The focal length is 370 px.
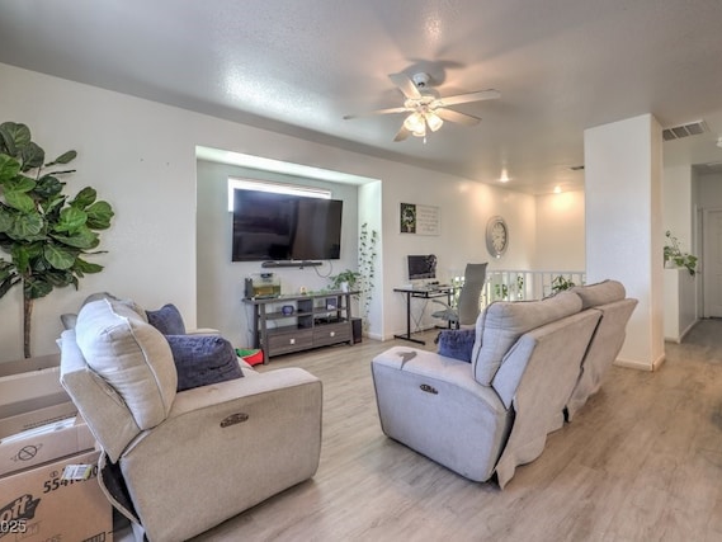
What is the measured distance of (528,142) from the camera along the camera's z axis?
430cm

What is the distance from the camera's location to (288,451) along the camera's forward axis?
69.3 inches

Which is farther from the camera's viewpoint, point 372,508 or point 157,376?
point 372,508

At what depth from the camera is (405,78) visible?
7.63ft

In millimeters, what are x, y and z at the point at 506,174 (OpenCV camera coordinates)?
(2392, -1582, 5993)

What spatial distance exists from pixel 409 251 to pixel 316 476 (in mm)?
3869

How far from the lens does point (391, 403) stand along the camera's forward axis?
2227 mm

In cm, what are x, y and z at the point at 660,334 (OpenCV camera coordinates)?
(313, 66, 382)

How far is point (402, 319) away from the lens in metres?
5.36

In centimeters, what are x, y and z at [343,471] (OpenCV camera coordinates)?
(-10, 111, 202)

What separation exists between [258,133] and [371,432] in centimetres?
302

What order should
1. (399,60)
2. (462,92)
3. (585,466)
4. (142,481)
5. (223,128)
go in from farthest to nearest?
(223,128), (462,92), (399,60), (585,466), (142,481)

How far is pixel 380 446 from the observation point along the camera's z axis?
89.8 inches

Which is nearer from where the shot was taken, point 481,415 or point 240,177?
point 481,415

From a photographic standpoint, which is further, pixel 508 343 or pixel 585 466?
pixel 585 466

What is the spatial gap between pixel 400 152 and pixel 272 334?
9.13ft

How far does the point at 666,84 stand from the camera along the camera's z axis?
9.41ft

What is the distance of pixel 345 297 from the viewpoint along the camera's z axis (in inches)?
192

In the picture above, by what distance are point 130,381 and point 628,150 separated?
4.49 meters

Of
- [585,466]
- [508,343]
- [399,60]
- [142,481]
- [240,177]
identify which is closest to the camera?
[142,481]

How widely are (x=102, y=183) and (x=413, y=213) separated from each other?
151 inches

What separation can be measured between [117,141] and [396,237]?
11.2 ft

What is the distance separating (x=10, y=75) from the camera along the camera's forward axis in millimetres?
2519
